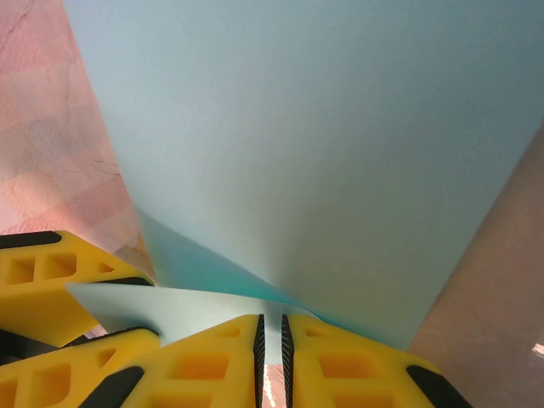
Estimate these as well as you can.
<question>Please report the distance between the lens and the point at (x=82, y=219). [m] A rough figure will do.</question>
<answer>0.17 m</answer>
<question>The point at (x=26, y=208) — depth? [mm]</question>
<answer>241 mm</answer>
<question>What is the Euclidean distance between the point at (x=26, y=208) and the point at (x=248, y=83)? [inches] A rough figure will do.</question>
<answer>10 in</answer>
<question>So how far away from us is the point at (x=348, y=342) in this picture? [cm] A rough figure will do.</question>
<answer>7 cm</answer>
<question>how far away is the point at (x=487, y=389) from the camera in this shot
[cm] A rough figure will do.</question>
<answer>7 cm</answer>
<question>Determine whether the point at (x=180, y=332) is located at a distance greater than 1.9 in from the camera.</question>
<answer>yes</answer>
